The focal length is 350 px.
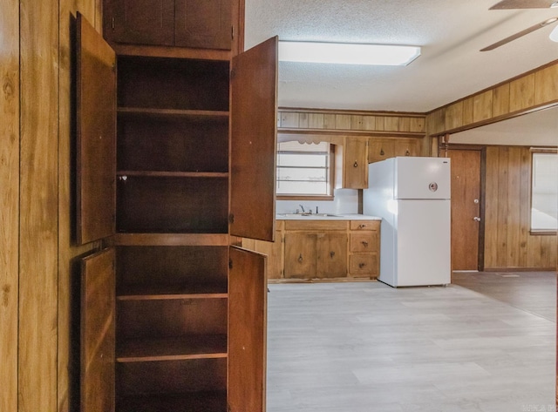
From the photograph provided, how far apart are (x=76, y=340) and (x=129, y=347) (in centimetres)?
49

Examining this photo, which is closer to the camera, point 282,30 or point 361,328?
point 282,30

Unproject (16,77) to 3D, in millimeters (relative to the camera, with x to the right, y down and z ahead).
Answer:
(-697, -342, 937)

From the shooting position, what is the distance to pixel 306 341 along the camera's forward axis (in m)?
2.90

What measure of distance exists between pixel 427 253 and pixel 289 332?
2.60 metres

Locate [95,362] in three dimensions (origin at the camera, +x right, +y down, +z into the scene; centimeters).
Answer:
(-73, 63, 141)

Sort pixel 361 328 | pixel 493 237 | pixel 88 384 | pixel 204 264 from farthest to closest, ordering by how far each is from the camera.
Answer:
pixel 493 237 → pixel 361 328 → pixel 204 264 → pixel 88 384

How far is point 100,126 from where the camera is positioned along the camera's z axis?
1480 mm

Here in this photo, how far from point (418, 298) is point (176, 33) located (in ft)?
12.9

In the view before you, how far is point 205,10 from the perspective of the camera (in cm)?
174

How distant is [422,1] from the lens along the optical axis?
2295 mm

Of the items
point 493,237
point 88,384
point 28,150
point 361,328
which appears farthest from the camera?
point 493,237

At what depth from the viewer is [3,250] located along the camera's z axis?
2.93 ft

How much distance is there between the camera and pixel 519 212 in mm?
6324

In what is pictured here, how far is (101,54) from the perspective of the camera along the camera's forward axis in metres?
1.46

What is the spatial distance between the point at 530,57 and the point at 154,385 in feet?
12.9

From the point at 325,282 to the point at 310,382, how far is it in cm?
277

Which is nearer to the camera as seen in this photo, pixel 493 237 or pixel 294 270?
pixel 294 270

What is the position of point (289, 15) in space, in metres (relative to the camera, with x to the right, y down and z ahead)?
(0.08, -1.35, 2.50)

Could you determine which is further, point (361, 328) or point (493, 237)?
point (493, 237)

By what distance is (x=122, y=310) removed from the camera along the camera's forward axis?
1.94 m

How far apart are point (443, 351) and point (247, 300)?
1994mm

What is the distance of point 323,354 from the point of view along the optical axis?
104 inches
